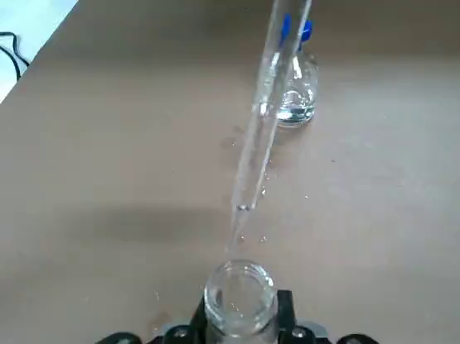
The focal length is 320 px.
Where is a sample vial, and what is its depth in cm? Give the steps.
Position in the image: (239, 308)
Opposite edges: (205, 315), (275, 315)
Size in pixels = 275 − 205 = 70 px
True size ≈ 2.8 cm
Depth = focal length × true size ÷ size in pixels = 320 × 2.8 ÷ 70 = 12.8 cm
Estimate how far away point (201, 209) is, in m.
0.326
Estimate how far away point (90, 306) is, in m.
0.275
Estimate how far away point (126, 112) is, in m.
0.417
